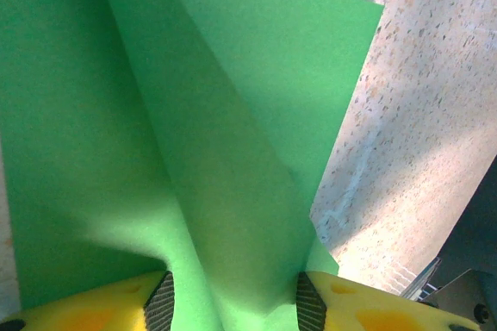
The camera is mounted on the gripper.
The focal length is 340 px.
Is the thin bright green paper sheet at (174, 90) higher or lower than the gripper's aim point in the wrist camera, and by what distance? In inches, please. Up by 2.2 in
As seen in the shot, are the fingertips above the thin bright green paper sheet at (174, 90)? No
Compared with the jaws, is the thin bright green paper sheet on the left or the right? Left
